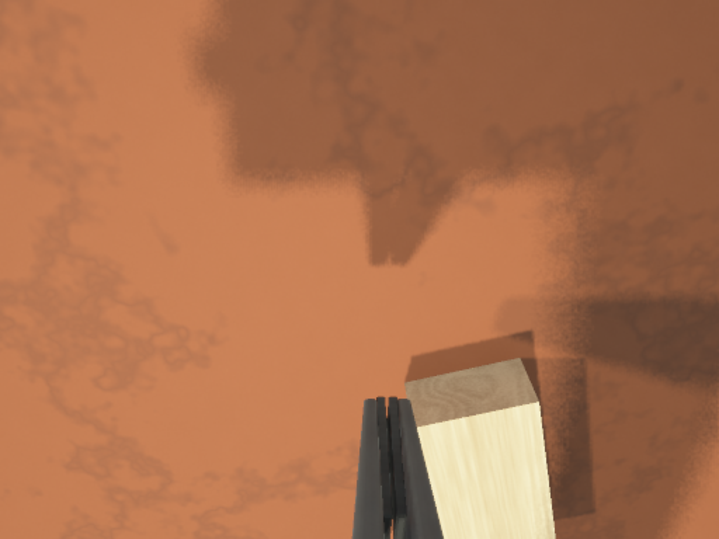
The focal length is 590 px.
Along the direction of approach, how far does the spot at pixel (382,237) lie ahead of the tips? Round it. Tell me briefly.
2 in or so.
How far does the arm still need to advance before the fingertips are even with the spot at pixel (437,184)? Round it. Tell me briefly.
Roughly 2 in ahead of the tips.
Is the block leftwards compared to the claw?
No.
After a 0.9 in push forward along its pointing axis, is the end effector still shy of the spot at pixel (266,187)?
Yes.
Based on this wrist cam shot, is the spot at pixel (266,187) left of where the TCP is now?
Yes.
